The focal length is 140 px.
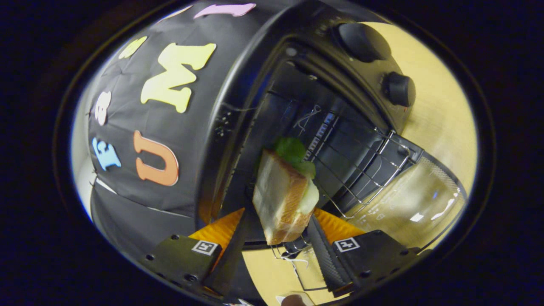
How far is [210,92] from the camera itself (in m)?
0.42

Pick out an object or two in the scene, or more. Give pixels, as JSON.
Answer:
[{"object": "wire rack", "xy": [361, 170]}, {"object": "open toaster oven", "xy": [297, 85]}, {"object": "glass door", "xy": [417, 203]}]

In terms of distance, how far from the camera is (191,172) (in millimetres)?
557

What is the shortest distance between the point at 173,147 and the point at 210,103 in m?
0.28

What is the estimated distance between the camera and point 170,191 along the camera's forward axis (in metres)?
0.59

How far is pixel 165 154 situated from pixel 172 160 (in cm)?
4.9

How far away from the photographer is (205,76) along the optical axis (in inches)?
15.23

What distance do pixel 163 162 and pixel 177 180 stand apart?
12.5 centimetres

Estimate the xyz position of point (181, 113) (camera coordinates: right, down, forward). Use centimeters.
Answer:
(-37.6, -20.6, 43.7)

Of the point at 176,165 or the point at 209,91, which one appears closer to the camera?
the point at 209,91

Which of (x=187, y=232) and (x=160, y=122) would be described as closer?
(x=160, y=122)

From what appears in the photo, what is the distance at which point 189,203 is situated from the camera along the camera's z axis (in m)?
0.64

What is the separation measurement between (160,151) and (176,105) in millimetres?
261

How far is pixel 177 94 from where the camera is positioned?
396 millimetres

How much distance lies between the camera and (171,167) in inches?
20.81

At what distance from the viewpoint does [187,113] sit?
1.451ft

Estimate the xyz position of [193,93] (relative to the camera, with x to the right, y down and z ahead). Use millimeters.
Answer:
(-315, -285, 410)

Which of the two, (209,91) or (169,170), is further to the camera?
(169,170)
